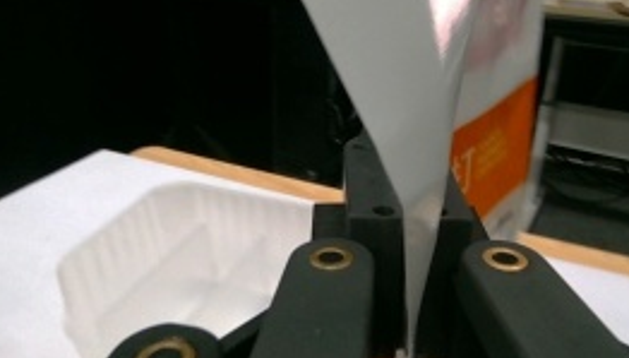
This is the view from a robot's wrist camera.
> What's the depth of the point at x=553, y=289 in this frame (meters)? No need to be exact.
About 0.06 meters.
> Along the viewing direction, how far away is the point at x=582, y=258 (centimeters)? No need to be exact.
About 48 centimeters.
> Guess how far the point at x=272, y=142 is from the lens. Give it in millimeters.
About 1636 millimeters.
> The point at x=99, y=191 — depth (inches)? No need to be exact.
About 24 inches.
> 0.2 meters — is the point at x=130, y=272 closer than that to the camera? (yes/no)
No.
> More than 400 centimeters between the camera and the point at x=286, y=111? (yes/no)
No.
